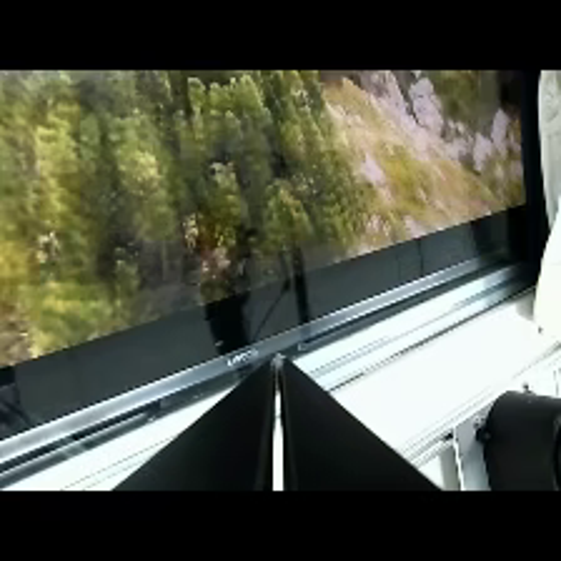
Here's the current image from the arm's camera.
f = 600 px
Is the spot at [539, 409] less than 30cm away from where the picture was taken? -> No
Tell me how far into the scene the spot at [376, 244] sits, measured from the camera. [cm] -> 53.1cm
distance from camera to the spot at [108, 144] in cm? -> 37.5cm
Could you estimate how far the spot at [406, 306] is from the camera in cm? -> 56.8cm
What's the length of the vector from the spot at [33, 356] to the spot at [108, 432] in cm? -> 7.0cm
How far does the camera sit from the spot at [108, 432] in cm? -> 38.2cm
